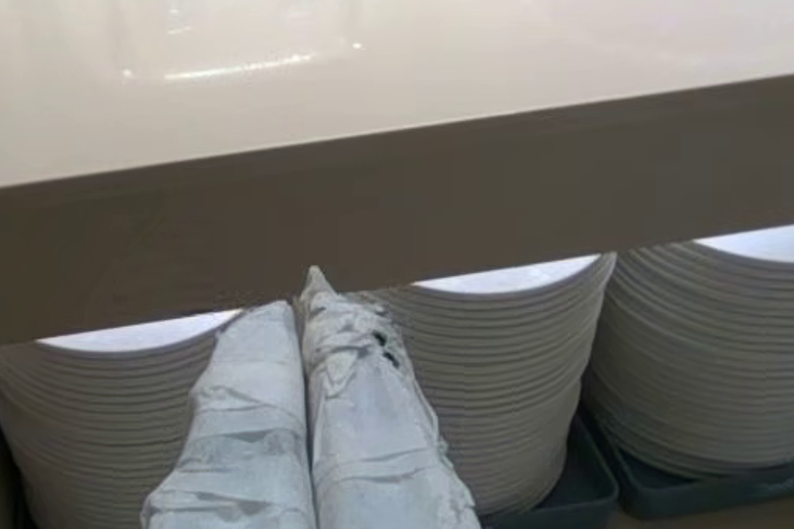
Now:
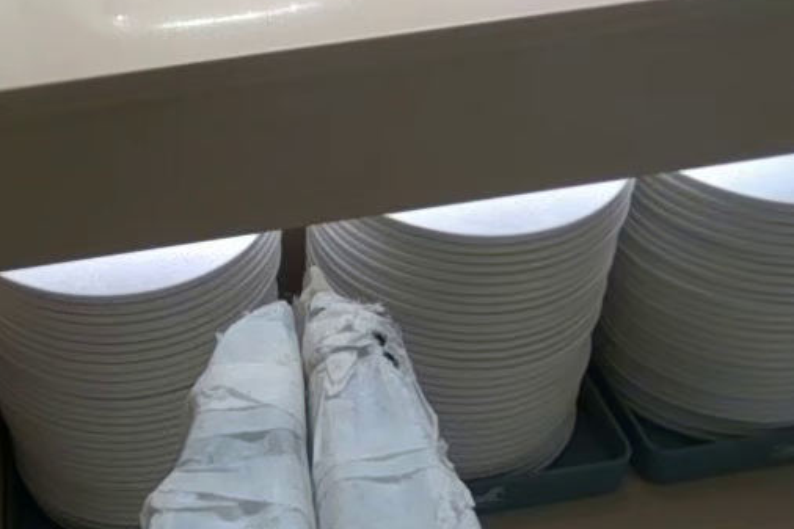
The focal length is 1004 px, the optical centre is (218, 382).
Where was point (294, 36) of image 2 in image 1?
[295, 132]
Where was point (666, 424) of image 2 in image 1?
[652, 463]
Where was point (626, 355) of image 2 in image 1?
[617, 398]
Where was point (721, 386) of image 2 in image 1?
[705, 429]
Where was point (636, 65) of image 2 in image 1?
[616, 155]
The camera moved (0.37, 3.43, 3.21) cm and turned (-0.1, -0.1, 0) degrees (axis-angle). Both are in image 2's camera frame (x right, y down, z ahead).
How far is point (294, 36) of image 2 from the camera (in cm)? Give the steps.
Match in image 1: (295, 132)
Lens distortion: small
Without the rotation = (295, 132) rotated by (0.1, 0.1, 0) degrees = (297, 130)
Parallax in y = 130 − 36 = 94 px
Pixels from centre = 130 − 382 = -252 px
Depth = (focal length × move down − pixels from centre × move ahead) ÷ parallax = (1004 × 3.43 − (-252) × 3.21) ÷ 94 = (3443.72 − (-808.92)) ÷ 94 = 4252.64 ÷ 94 = 45.2 cm
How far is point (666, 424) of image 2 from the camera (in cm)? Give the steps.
Match in image 1: (652, 463)
Lens distortion: small
Without the rotation = (652, 463) rotated by (0.1, 0.1, 0) degrees = (654, 461)
Parallax in y = 461 − 424 = 37 px
Pixels from centre = 461 − 382 = 79 px
Depth = (focal length × move down − pixels from centre × move ahead) ÷ parallax = (1004 × 3.43 − 79 × 3.21) ÷ 37 = (3443.72 − 253.59) ÷ 37 = 3190.13 ÷ 37 = 86.2 cm
